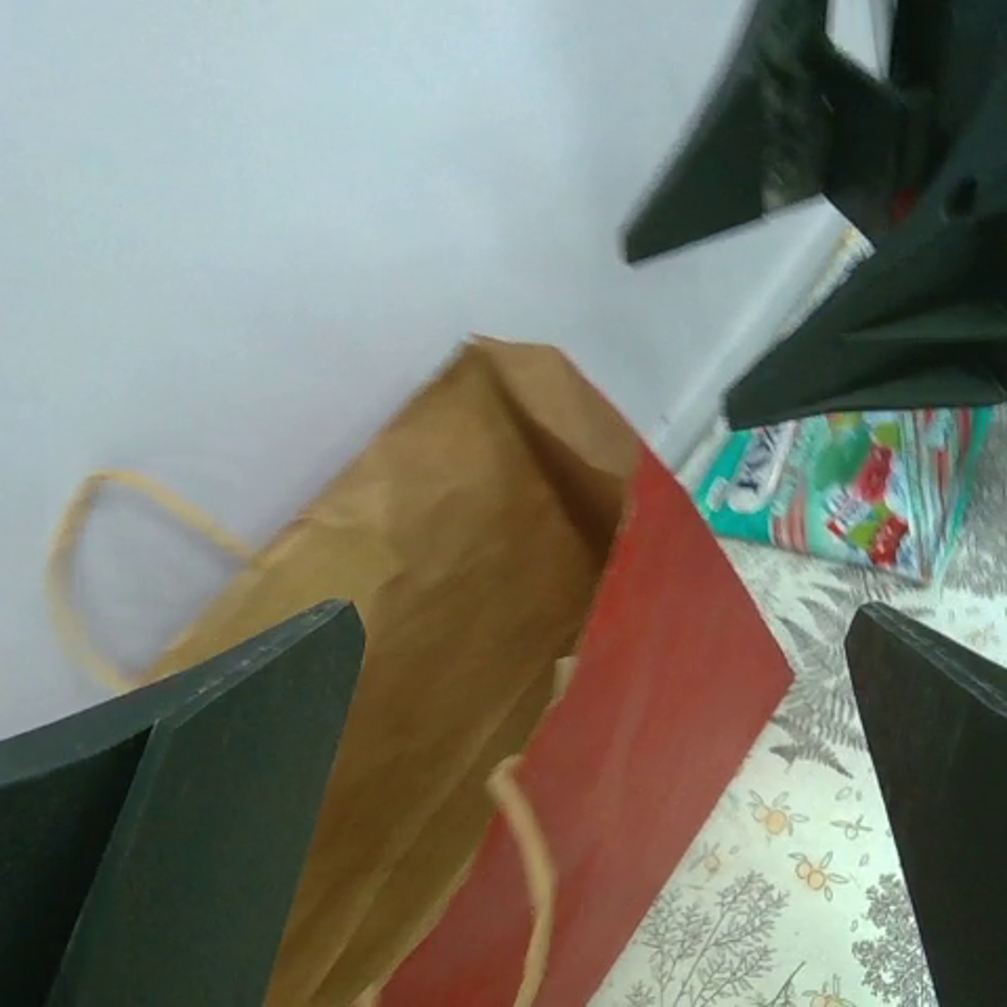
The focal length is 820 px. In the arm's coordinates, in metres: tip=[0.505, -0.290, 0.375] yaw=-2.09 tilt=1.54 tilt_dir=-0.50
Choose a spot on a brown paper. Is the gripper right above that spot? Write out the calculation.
Brown paper: at (464, 533)
Spot straight below the gripper: (854, 951)
Error right in the image ~ -0.131 m
Error up in the image ~ 0.154 m
Image right, in the arm's axes = (cos(yaw), sin(yaw)) = (cos(-2.09), sin(-2.09)) = (-0.496, -0.868)
Image up, in the arm's axes = (-sin(yaw), cos(yaw)) = (0.868, -0.496)
Move = error right * image right + error up * image up = -0.131 * (-0.496, -0.868) + 0.154 * (0.868, -0.496) = (0.199, 0.037) m
New position = tip + move = (0.505, -0.290) + (0.199, 0.037) = (0.704, -0.253) m
Length of the move = sqrt(0.199**2 + 0.037**2) = 0.202 m
Lined up (within 0.02 m)? 0.202 >= 0.02, so no
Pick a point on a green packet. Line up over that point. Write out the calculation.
Green packet: at (848, 487)
Spot straight below the gripper: (854, 951)
Error right in the image ~ 0.045 m
Error up in the image ~ 0.258 m
Image right, in the arm's axes = (cos(yaw), sin(yaw)) = (cos(-2.09), sin(-2.09)) = (-0.496, -0.868)
Image up, in the arm's axes = (-sin(yaw), cos(yaw)) = (0.868, -0.496)
Move = error right * image right + error up * image up = 0.045 * (-0.496, -0.868) + 0.258 * (0.868, -0.496) = (0.202, -0.167) m
New position = tip + move = (0.505, -0.290) + (0.202, -0.167) = (0.707, -0.457) m
Length of the move = sqrt(0.202**2 + (-0.167)**2) = 0.262 m
Lined up before the move (within 0.02 m)? 0.262 >= 0.02, so no
